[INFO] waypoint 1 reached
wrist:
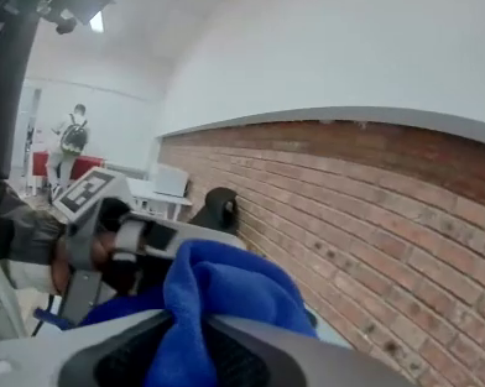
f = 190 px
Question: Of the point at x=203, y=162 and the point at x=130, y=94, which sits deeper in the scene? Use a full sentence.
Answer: Between the point at x=203, y=162 and the point at x=130, y=94, the object deeper in the scene is the point at x=130, y=94.

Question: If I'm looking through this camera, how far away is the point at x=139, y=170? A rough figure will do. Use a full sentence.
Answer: The distance from the camera to the point at x=139, y=170 comes out to 3.1 m.

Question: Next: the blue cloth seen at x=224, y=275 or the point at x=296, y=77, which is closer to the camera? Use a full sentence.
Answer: When the blue cloth seen at x=224, y=275 and the point at x=296, y=77 are compared by distance to the camera, the closer is the blue cloth seen at x=224, y=275.

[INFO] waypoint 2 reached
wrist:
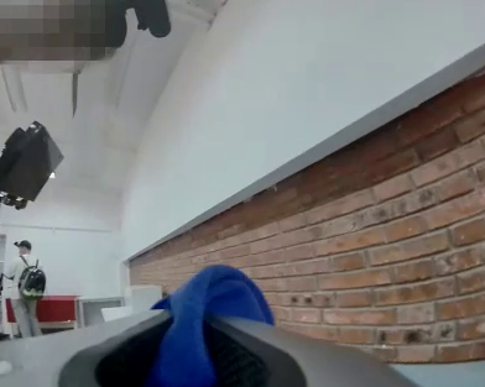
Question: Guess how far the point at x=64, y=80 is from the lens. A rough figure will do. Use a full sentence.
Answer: In this image, the depth of the point at x=64, y=80 is roughly 1.2 m.

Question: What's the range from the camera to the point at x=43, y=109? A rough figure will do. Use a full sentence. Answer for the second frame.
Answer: The z-distance from the camera to the point at x=43, y=109 is 1.4 m.

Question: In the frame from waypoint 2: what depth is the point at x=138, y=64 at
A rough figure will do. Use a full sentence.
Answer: The distance between the lens and the point at x=138, y=64 is 1.5 m.

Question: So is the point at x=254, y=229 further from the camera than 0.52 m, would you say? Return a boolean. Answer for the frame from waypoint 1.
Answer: True

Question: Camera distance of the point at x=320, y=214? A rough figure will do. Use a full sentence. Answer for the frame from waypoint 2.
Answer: Looking through the camera, the point at x=320, y=214 is about 0.7 m away.

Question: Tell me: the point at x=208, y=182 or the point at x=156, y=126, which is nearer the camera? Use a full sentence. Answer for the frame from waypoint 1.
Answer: Weighing the point at x=208, y=182 against the point at x=156, y=126 for camera distance, the nearer is the point at x=208, y=182.

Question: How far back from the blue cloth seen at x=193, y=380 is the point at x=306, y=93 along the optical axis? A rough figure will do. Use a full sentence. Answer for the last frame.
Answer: The front-to-back separation from the blue cloth seen at x=193, y=380 back to the point at x=306, y=93 is 0.5 m.

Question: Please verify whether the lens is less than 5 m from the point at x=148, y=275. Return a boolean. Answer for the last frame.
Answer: True

